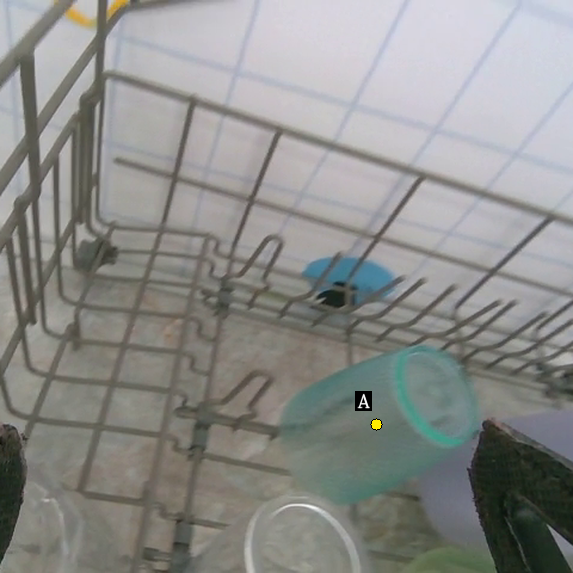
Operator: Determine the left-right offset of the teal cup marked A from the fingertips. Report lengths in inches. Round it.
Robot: For the teal cup marked A: 3 inches to the right.
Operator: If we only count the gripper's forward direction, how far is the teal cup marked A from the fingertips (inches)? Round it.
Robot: About 4 inches along the axis.
